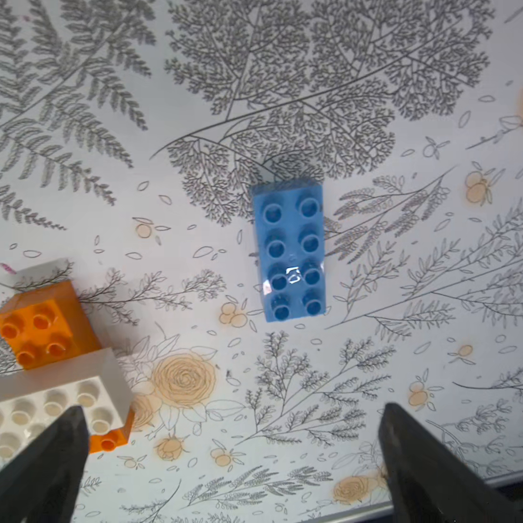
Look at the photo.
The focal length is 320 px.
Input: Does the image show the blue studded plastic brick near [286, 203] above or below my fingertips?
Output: above
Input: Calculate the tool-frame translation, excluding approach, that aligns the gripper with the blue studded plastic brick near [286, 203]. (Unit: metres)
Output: right by 0.024 meters, up by 0.038 meters
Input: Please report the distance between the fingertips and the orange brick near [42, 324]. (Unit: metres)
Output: roughly 0.108 meters
